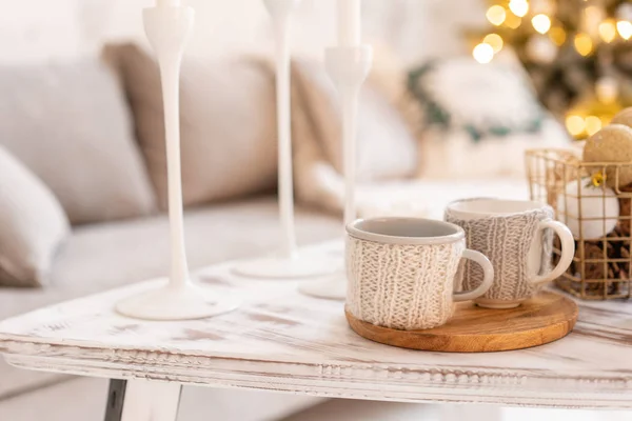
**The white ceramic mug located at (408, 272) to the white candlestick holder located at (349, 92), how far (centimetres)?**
28.1 centimetres.

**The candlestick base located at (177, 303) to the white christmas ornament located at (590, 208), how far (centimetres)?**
38.7 centimetres.

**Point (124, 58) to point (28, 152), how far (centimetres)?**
36.7 centimetres.

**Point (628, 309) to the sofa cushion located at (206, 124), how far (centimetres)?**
109.1 centimetres.

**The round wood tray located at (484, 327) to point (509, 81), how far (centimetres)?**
140.2 centimetres.

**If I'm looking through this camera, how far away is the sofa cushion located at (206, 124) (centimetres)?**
206.6 centimetres.

